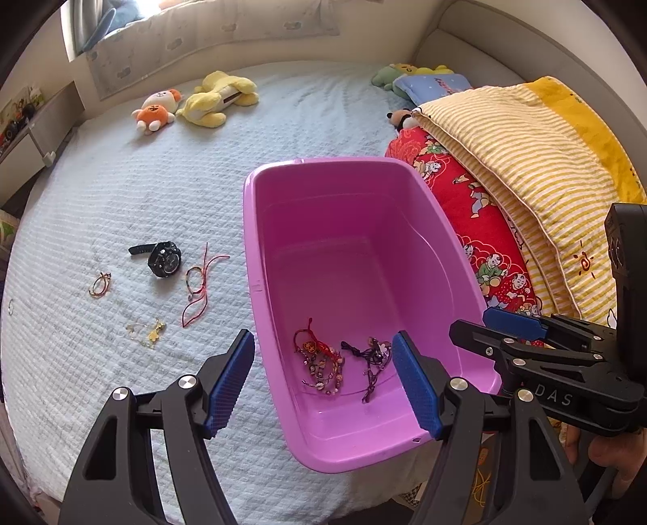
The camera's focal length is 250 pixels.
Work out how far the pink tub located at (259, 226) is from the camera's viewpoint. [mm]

The pink tub located at (259, 226) sits 274 mm from the camera.

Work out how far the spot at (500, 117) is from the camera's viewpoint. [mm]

The spot at (500, 117) sits 271 mm from the camera.

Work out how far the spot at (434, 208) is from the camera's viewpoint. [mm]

The spot at (434, 208) sits 305 mm from the camera.

